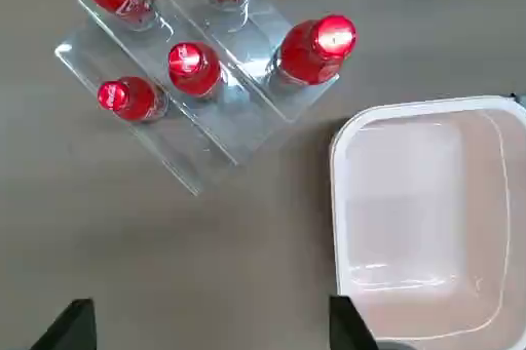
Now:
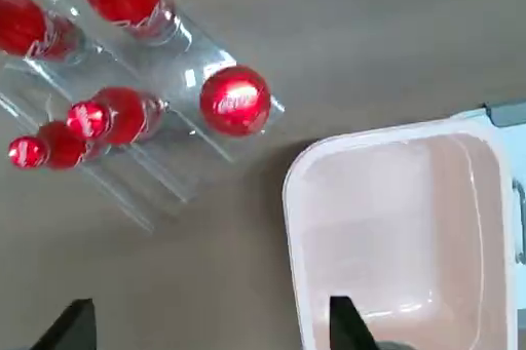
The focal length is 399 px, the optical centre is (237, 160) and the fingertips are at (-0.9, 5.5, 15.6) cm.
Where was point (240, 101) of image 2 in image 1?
[339, 39]
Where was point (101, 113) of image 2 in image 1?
[198, 55]
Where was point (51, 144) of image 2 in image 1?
[132, 91]
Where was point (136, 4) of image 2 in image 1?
out of view
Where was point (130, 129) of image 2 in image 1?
[209, 80]
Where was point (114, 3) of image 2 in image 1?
out of view
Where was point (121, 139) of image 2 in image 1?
[198, 89]
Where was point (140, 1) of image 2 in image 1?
out of view
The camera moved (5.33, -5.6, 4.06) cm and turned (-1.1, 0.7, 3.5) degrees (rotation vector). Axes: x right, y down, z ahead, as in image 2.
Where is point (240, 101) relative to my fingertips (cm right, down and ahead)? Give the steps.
Same point in image 1: (339, 39)
Lens distortion: small
Without the rotation = (339, 39) rotated by (1.1, -0.7, -3.5) degrees = (327, 25)
Shift in x = 327 - 240 = 87 px
Pixels from centre = 327 - 237 = 90 px
Depth = (focal length * move right - pixels from centre * move ahead) / shift = (399 * 5.33 - 90 * 4.06) / 87 = (2126.67 - 365.4) / 87 = 1761.27 / 87 = 20.2 cm
Right of the camera = (x - centre x) * depth / focal length = (240 - 237) * 20.2 / 399 = 0.2 cm
Down from the camera = (y - centre y) * depth / focal length = (101 - 160) * 20.2 / 399 = -3.0 cm
From the fingertips = (right, down, depth) - fingertips = (0.2, -3.0, 20.2) - (-0.9, 5.5, 15.6) = (1.1, -8.5, 4.6) cm
Would closing now pinch that exact spot? no
